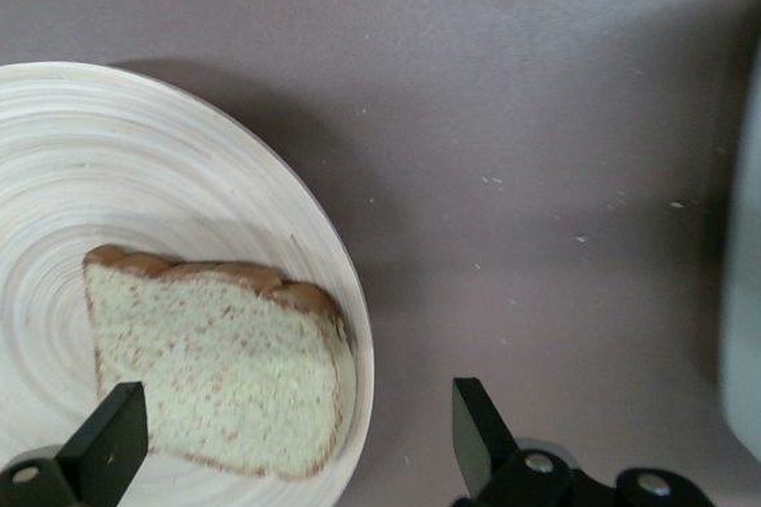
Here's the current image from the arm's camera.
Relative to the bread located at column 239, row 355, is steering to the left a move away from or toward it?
toward
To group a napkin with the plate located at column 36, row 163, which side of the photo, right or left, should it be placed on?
left
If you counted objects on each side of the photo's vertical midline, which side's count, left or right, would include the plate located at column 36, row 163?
left
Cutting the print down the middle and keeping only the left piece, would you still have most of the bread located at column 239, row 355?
yes
